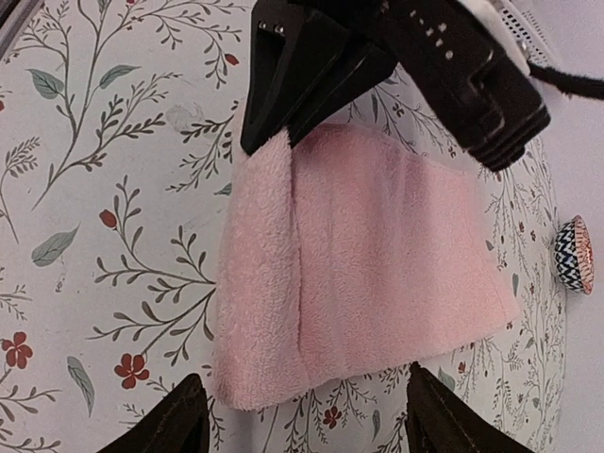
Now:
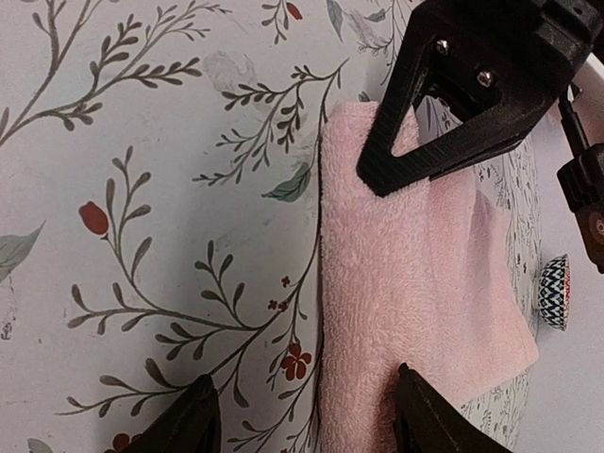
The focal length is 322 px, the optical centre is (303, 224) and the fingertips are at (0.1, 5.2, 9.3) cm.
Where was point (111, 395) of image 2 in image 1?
[120, 326]
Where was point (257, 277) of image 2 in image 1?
[214, 247]
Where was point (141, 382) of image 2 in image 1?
[139, 317]
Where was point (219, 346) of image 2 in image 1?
[190, 294]
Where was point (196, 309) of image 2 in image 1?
[173, 269]
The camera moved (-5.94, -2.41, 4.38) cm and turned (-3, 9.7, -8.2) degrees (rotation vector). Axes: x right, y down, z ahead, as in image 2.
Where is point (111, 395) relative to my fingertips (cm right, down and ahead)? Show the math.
In image 1: (120, 326)
Lens distortion: too large to triangulate
Depth by eye ≈ 7.7 cm
Right of the camera ≈ -5.9 cm
Down from the camera ≈ 5.3 cm
Offset = (right, down, depth) - fingertips = (-5.9, 5.3, 7.7) - (0.1, 5.2, 9.3) = (-6.0, 0.1, -1.6) cm
Between the fingers? no
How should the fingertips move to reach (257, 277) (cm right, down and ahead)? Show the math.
In image 1: (214, 247)
Lens distortion: small
Corrected for the turn = (214, 247) rotated by (3, -9.7, 8.2) degrees = (151, 213)
Parallax in x = 151 - 257 = -106 px
Pixels from centre = 151 - 303 = -152 px
Depth = (focal length * move right - pixels from centre * move ahead) / parallax = (322 * (-5.94) - (-152) * 4.38) / (-106) = (-1912.68 - (-665.76)) / (-106) = -1246.92 / (-106) = 11.8 cm
Right of the camera = (x - centre x) * depth / focal length = (257 - 303) * 11.8 / 322 = -1.7 cm
Down from the camera = (y - centre y) * depth / focal length = (277 - 224) * 11.8 / 322 = 1.9 cm
Offset = (right, down, depth) - fingertips = (-1.7, 1.9, 11.8) - (0.1, 5.2, 9.3) = (-1.8, -3.3, 2.5) cm
Between the fingers? no
